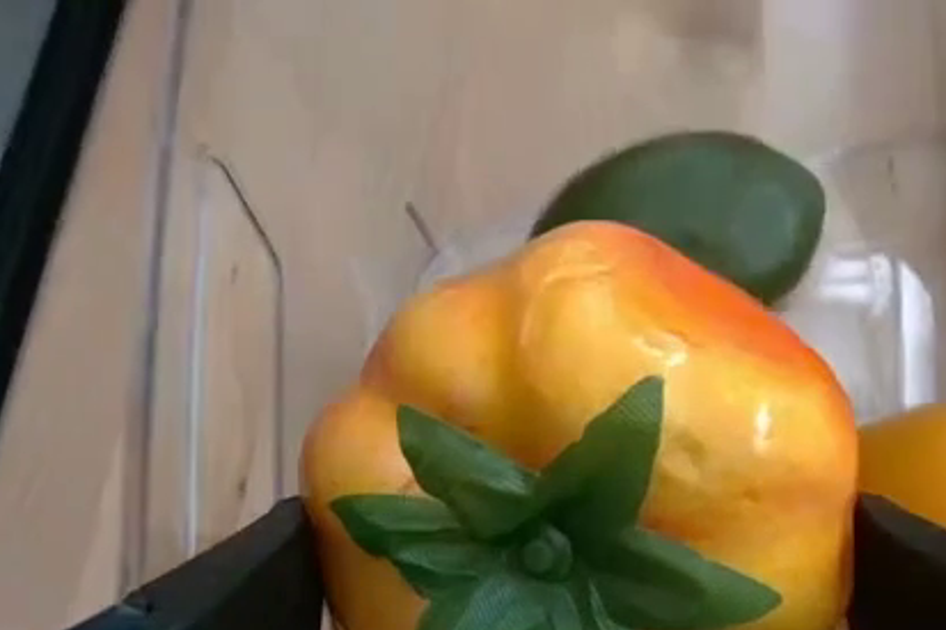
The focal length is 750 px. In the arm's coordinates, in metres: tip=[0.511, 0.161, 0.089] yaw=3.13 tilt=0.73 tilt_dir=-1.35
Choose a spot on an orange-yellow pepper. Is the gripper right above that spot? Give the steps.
Orange-yellow pepper: at (514, 351)
Spot straight below the gripper: (577, 541)
Gap right in the image ≈ -0.004 m
Gap up in the image ≈ 0.019 m
Image right, in the arm's axes = (cos(yaw), sin(yaw)) = (cos(3.13), sin(3.13)) = (-1.000, 0.012)
Image up, in the arm's axes = (-sin(yaw), cos(yaw)) = (-0.012, -1.000)
Move = gap right * image right + gap up * image up = -0.004 * (-1.000, 0.012) + 0.019 * (-0.012, -1.000) = (0.004, -0.019) m
New position = tip + move = (0.511, 0.161) + (0.004, -0.019) = (0.515, 0.142) m
Distance to move = sqrt(0.004^2 + (-0.019)^2) = 0.019 m
Lined up (within 0.02 m)? 0.019 < 0.02, so yes
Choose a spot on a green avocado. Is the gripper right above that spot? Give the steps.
Green avocado: at (702, 186)
Spot straight below the gripper: (577, 541)
Gap right in the image ≈ 0.026 m
Gap up in the image ≈ 0.083 m
Image right, in the arm's axes = (cos(yaw), sin(yaw)) = (cos(3.13), sin(3.13)) = (-1.000, 0.012)
Image up, in the arm's axes = (-sin(yaw), cos(yaw)) = (-0.012, -1.000)
Move = gap right * image right + gap up * image up = 0.026 * (-1.000, 0.012) + 0.083 * (-0.012, -1.000) = (-0.027, -0.083) m
New position = tip + move = (0.511, 0.161) + (-0.027, -0.083) = (0.484, 0.078) m
Distance to move = sqrt((-0.027)^2 + (-0.083)^2) = 0.087 m
Lined up (within 0.02 m)? 0.087 >= 0.02, so no
